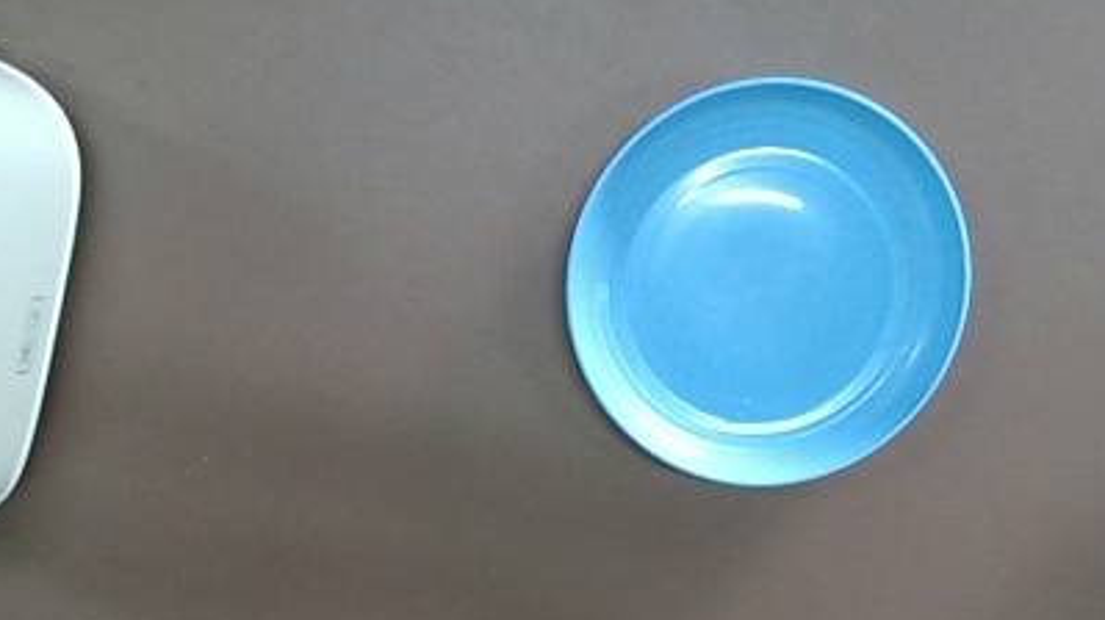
Would lifting the blue plate at (768, 264) straight up in the picture leave it on the left side of the image? no
If the camera had to dodge the blue plate at (768, 264), which way should it dodge, left or right? left
